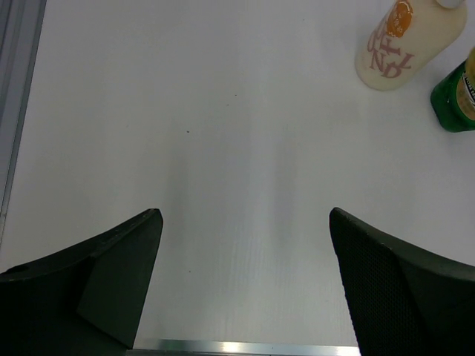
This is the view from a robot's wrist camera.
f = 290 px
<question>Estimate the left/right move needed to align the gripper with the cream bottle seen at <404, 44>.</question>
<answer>Approximately 17.6 centimetres right.</answer>
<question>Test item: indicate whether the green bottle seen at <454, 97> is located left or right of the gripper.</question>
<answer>The answer is right.</answer>
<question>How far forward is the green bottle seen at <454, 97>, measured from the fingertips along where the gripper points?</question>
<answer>Looks like 23.8 centimetres.</answer>
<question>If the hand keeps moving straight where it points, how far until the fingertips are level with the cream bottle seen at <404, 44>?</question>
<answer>About 23.5 centimetres, forward only.</answer>
